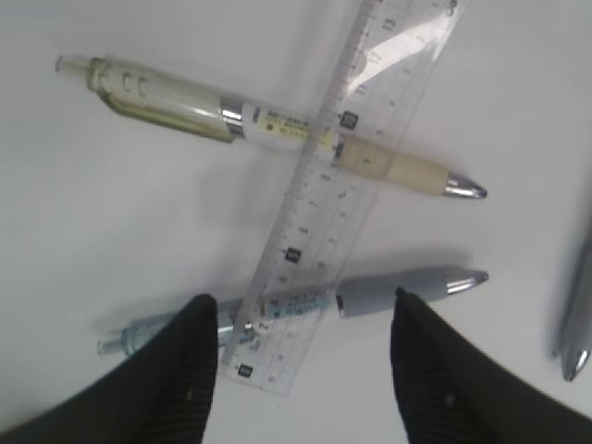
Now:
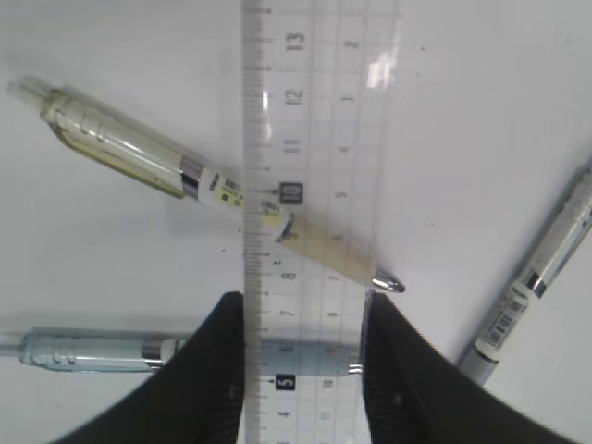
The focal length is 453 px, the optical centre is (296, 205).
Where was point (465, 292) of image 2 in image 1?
[561, 187]
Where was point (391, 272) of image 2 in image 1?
[467, 177]
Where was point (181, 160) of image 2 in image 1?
[221, 101]
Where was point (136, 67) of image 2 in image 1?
[162, 20]
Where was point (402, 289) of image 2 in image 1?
[484, 195]
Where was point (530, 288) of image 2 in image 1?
out of view
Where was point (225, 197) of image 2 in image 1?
[269, 127]
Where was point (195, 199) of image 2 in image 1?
[242, 137]
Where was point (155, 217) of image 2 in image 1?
[211, 169]
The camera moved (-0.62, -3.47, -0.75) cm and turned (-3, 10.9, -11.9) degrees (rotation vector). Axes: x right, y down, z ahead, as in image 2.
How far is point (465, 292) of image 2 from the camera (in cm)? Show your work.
Same point in image 1: (561, 187)
Lens distortion: small
Corrected for the turn = (561, 187) rotated by (3, -10.9, 11.9) degrees = (457, 208)
Shift in y = 208 - 292 = -84 px
Pixels from centre = 208 - 205 = 3 px
Depth = (focal length × move down - pixels from centre × move ahead) / shift = (453 × (-3.47) - 3 × (-0.75)) / (-84) = (-1571.91 - (-2.25)) / (-84) = -1569.66 / (-84) = 18.7 cm
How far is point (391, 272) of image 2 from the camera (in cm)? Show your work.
Same point in image 1: (467, 177)
Lens distortion: small
Corrected for the turn = (467, 177) rotated by (3, -10.9, 11.9) degrees = (379, 181)
Shift in y = 181 - 272 = -91 px
Pixels from centre = 181 - 205 = -24 px
Depth = (focal length × move down - pixels from centre × move ahead) / shift = (453 × (-3.47) - (-24) × (-0.75)) / (-91) = (-1571.91 - 18) / (-91) = -1589.91 / (-91) = 17.5 cm
